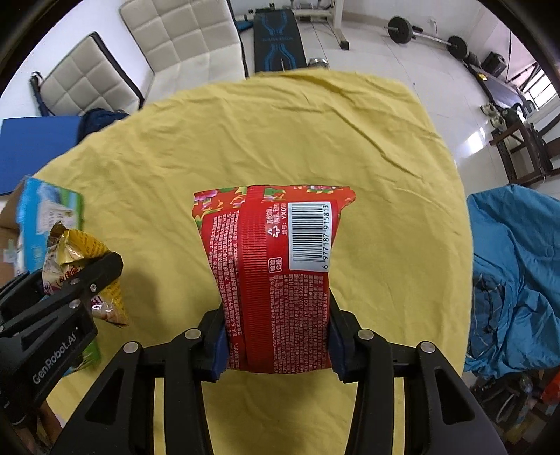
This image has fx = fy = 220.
The estimated depth of the round table at x=280, y=140 from the camera is 20 centimeters.
Between the surface at x=288, y=214 and the surface at x=248, y=83, the greater distance from the camera belongs to the surface at x=248, y=83.
The distance separating the round table at x=280, y=140 and the red snack bag at x=277, y=266 is roughly 16 centimeters.
From the lens, the red snack bag at x=277, y=266 is about 8 centimeters away.
Measured from the camera, the surface at x=375, y=233 is 18 centimeters away.
The estimated distance from the surface at x=375, y=233 to the surface at x=177, y=351 is 18 centimeters.
The surface at x=288, y=214 lies at a distance from the surface at x=344, y=349 of about 6 centimeters.
The direct distance between the surface at x=268, y=233 and the surface at x=248, y=83 works out to 23 centimeters.
